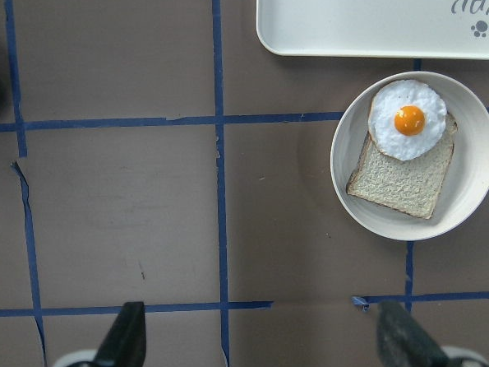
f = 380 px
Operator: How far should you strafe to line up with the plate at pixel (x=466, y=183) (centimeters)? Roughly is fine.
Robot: 28 cm right, approximately.
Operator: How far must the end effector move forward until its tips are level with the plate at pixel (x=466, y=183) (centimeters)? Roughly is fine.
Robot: 31 cm from the fingertips.
